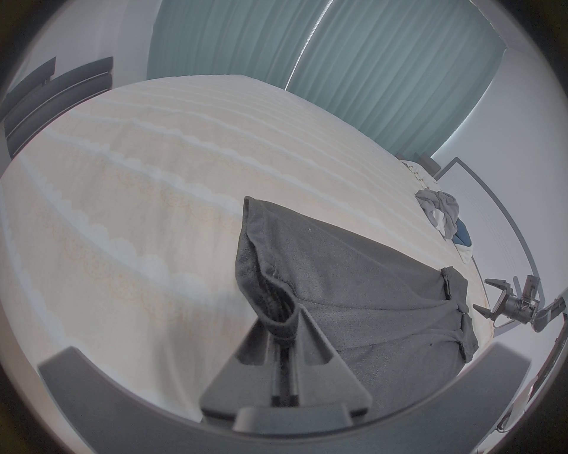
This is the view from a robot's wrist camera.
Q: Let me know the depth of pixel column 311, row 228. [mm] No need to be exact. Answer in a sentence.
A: I'd say 157 millimeters.
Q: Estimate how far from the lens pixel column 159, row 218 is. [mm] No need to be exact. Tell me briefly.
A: Roughly 99 millimeters.
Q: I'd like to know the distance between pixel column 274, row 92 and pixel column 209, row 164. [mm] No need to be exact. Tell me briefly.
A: Close to 762 millimeters.
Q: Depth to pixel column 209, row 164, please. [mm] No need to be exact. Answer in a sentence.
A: I'd say 151 millimeters.
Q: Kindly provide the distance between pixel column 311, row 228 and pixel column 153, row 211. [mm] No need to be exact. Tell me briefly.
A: About 143 millimeters apart.
